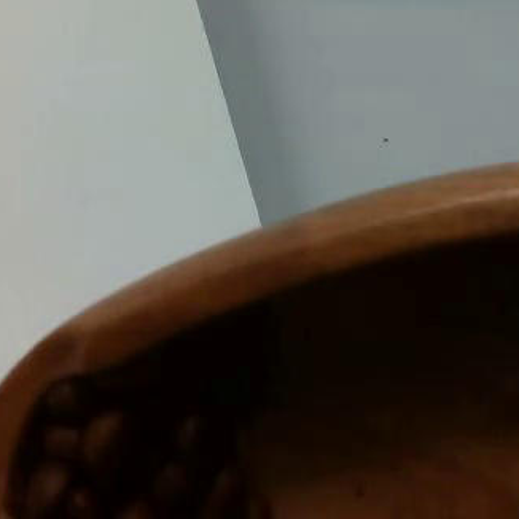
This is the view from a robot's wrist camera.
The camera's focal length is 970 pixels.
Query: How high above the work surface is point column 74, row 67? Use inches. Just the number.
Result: 0.0
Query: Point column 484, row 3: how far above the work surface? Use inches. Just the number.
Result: 5.9
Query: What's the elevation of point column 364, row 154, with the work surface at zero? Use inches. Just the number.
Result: 2.5
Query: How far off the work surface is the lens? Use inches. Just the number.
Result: 13.4
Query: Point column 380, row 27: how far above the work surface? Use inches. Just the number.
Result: 3.6
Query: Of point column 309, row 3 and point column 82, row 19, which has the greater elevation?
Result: point column 309, row 3
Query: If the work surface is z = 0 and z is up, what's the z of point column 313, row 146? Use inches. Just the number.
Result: 1.2
